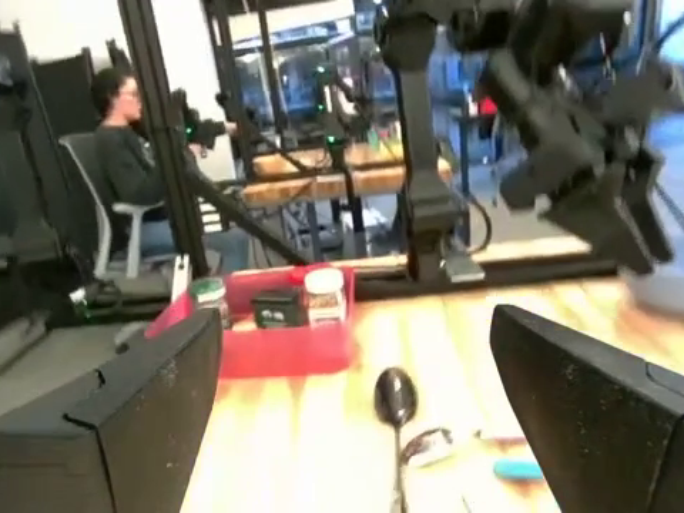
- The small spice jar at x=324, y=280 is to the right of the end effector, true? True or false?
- false
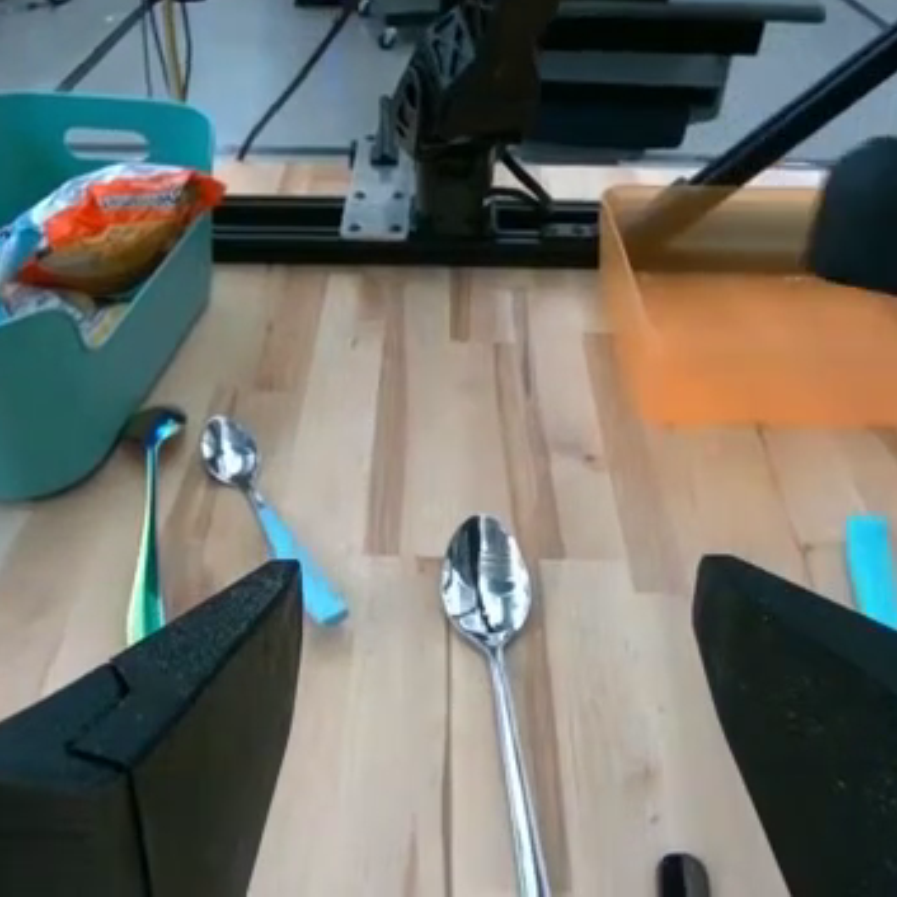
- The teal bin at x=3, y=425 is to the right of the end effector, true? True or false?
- false
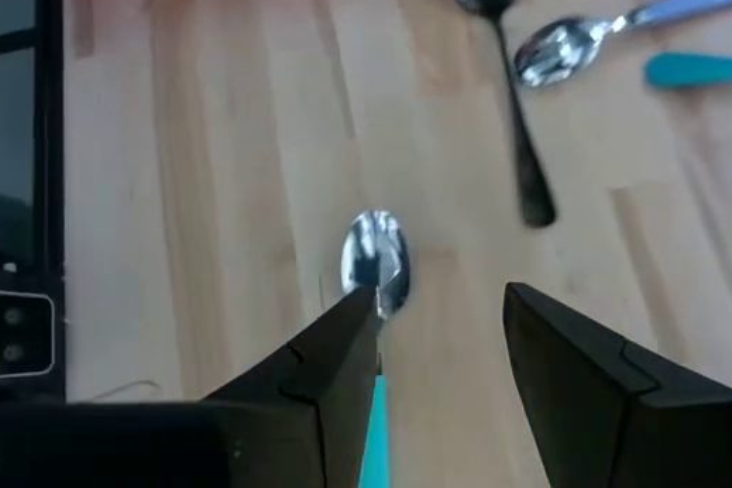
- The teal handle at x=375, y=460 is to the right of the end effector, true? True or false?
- false
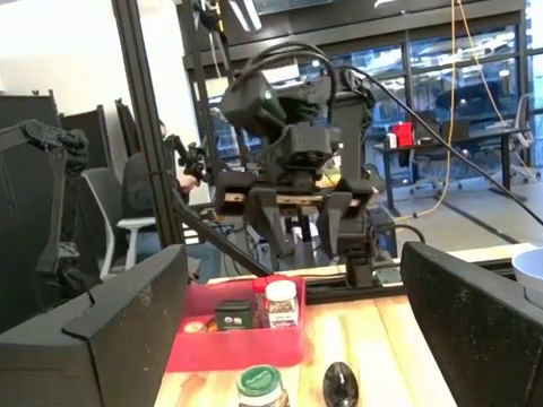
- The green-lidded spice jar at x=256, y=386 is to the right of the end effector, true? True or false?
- false
